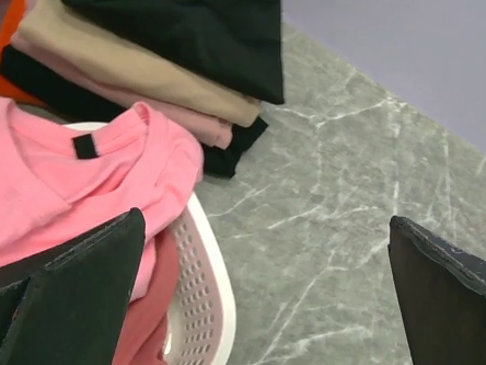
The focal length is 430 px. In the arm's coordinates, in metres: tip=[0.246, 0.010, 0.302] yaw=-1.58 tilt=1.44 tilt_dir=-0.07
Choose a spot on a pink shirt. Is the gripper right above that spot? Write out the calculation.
Pink shirt: pixel (10, 180)
Where the gripper would land: (138, 337)
Error right in the image ~ -0.110 m
Error up in the image ~ 0.077 m
Image right, in the arm's axes = (cos(yaw), sin(yaw)) = (cos(-1.58), sin(-1.58)) = (-0.009, -1.000)
Image up, in the arm's axes = (-sin(yaw), cos(yaw)) = (1.000, -0.009)
Move = error right * image right + error up * image up = -0.110 * (-0.009, -1.000) + 0.077 * (1.000, -0.009) = (0.078, 0.109) m
New position = tip + move = (0.246, 0.010) + (0.078, 0.109) = (0.324, 0.119) m
Length of the move = sqrt(0.078**2 + 0.109**2) = 0.134 m
Lined up (within 0.02 m)? 0.134 >= 0.02, so no
